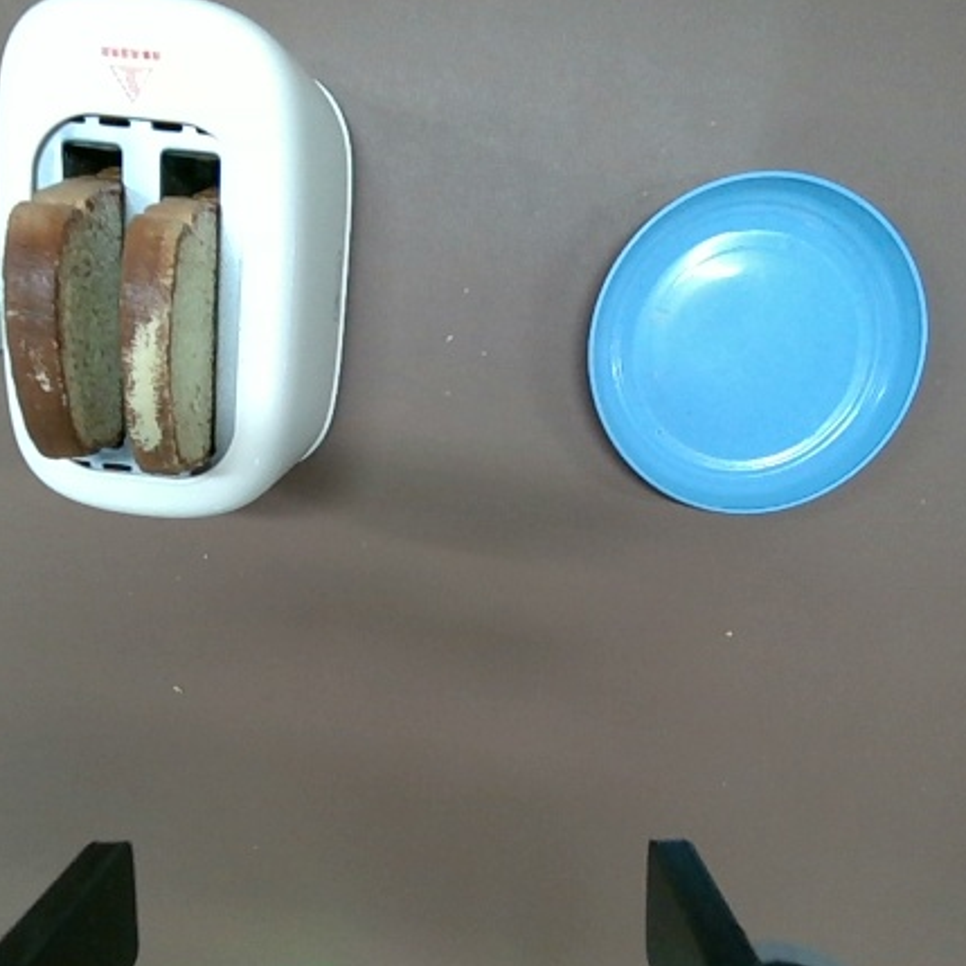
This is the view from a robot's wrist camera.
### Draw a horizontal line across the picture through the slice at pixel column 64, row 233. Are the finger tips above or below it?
Below

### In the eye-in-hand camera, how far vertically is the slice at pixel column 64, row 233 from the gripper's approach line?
Up by 15.5cm

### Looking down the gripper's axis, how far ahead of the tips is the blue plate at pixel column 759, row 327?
37.2cm

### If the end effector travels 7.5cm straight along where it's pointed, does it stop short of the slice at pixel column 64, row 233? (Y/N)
Y

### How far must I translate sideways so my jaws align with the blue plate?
Right by 19.6cm

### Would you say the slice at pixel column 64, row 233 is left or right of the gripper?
Left

